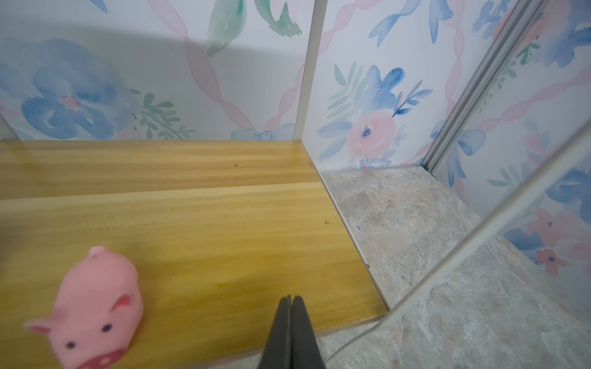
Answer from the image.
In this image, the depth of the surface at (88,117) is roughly 13 in.
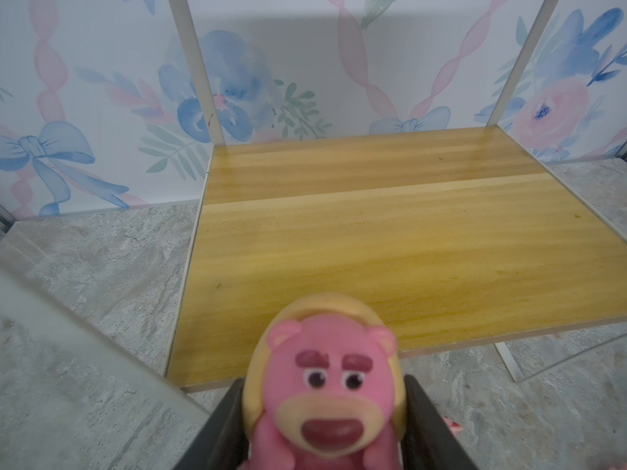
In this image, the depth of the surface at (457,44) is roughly 15 in.
